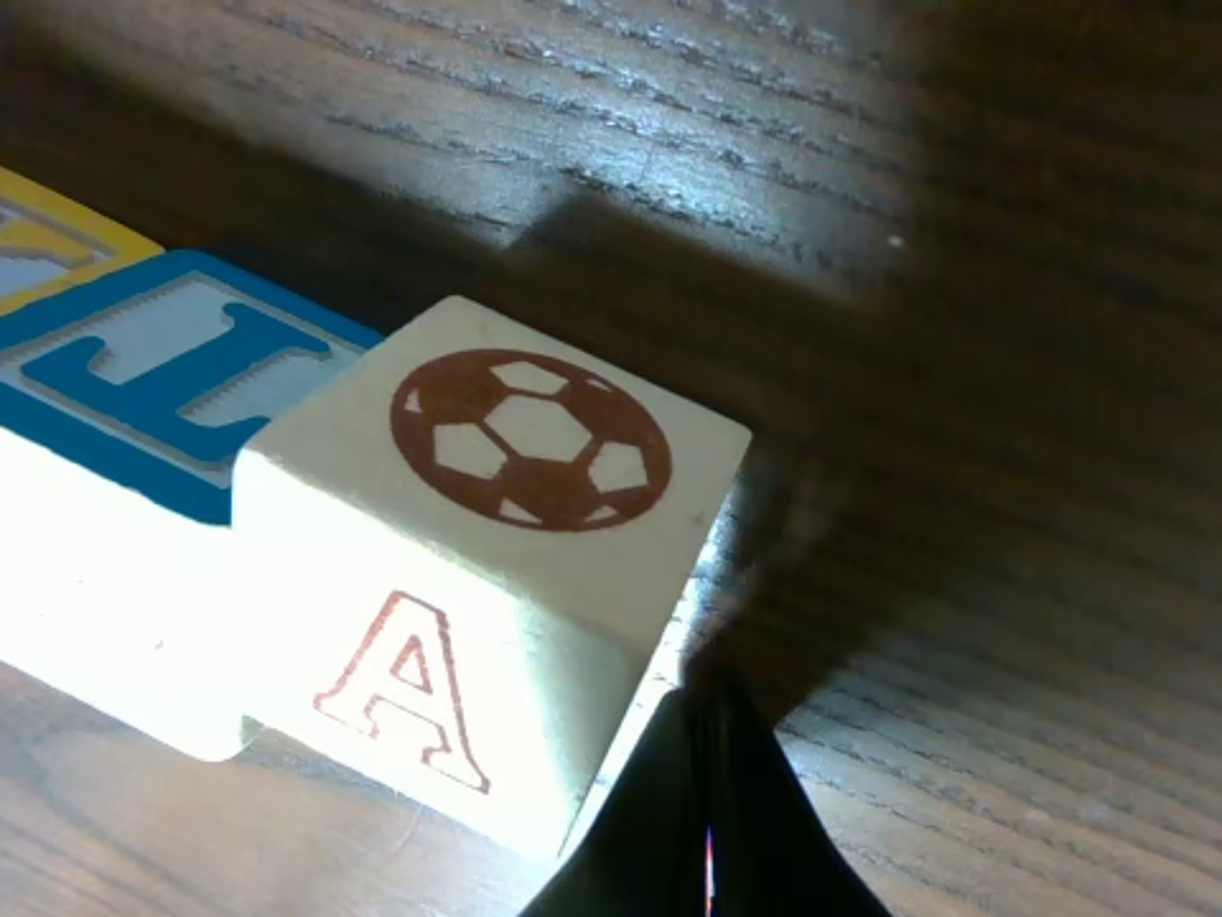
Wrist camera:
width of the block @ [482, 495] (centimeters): 3.1
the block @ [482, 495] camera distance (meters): 0.061
